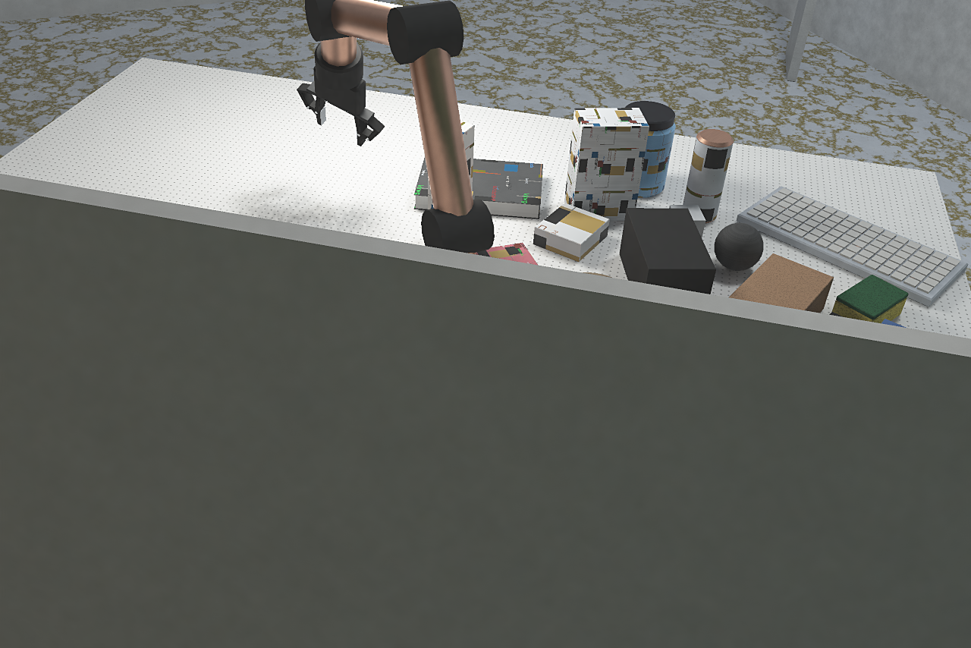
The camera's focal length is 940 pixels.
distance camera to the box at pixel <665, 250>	4.0 feet
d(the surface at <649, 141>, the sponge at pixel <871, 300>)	1.3 feet
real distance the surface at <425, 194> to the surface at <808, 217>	1.9 feet
